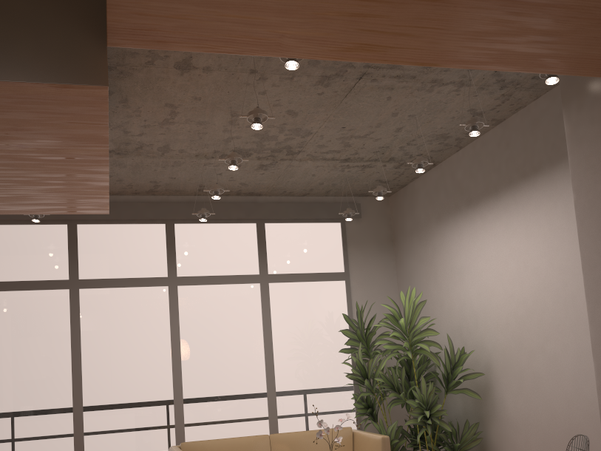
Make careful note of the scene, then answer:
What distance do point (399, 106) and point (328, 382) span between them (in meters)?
3.37

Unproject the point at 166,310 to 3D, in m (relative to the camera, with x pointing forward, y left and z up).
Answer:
(6.93, 1.44, -0.91)

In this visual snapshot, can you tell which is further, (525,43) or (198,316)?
(198,316)

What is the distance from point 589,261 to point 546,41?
1319 millimetres

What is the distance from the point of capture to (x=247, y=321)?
715 centimetres

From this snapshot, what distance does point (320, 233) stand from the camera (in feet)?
25.0

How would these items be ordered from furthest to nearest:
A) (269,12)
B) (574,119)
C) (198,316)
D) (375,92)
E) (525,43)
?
(198,316) > (375,92) > (574,119) > (525,43) > (269,12)

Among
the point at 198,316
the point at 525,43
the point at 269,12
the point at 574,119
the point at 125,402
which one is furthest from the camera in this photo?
the point at 198,316

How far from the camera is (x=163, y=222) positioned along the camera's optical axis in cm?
714

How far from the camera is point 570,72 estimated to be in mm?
3411

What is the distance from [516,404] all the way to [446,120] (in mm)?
2482

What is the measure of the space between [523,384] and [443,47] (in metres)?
3.39

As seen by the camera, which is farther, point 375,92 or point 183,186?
point 183,186

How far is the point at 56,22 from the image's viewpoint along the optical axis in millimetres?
2760

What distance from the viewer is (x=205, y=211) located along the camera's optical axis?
642 centimetres

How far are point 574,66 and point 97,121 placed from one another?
233 centimetres

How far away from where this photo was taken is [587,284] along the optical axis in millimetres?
3718

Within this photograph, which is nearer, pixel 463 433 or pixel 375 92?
pixel 375 92

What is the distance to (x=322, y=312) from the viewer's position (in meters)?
7.42

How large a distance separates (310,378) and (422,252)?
73.6 inches

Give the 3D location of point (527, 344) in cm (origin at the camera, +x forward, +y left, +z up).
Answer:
(537, -188, -99)

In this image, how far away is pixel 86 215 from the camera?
689cm

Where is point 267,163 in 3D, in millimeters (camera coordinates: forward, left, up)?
(6387, 315, 595)
